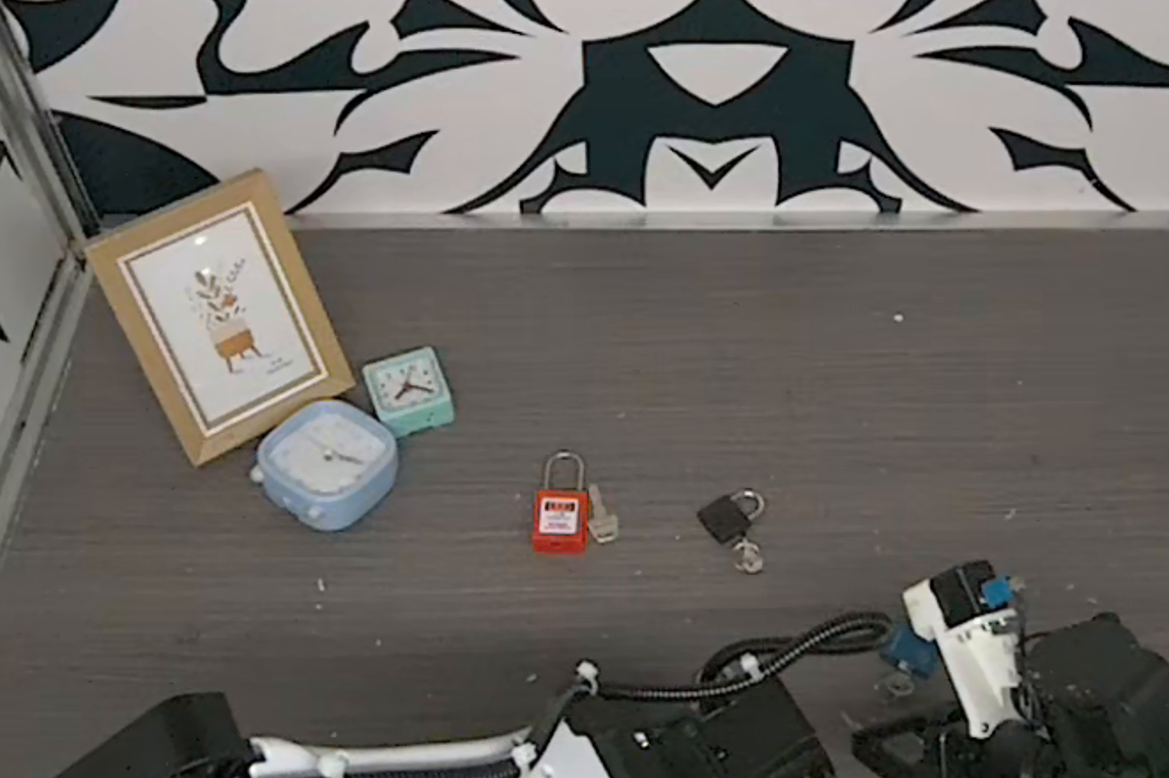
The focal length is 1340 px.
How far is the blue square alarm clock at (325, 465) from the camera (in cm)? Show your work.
Edges: (252, 465), (398, 465)
Real span ≈ 11.0 cm
Span in the image = 398 - 252 = 146 px
Depth = focal length * real span / span in the image = 1340 * 11.0 / 146 = 101.0 cm
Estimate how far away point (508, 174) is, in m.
1.25
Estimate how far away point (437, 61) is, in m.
1.15
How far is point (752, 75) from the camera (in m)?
1.18
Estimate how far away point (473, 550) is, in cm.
103.1
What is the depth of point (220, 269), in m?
1.04
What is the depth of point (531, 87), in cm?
117.5
